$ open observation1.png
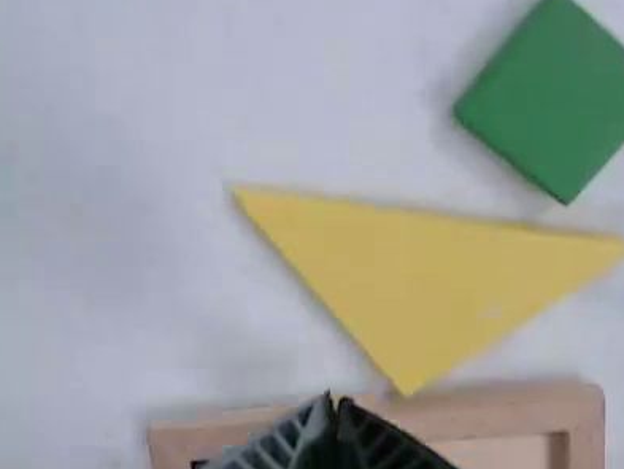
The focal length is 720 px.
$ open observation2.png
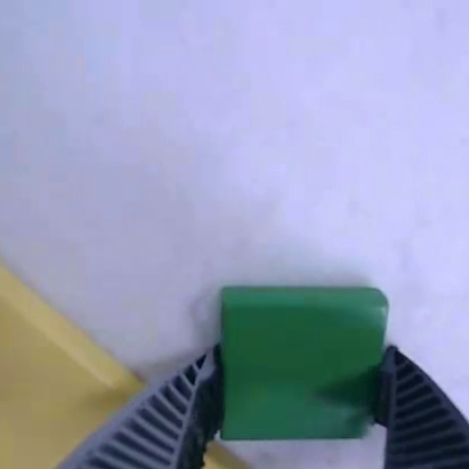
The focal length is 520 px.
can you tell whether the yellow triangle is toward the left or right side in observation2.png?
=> left
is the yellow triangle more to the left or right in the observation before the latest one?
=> right
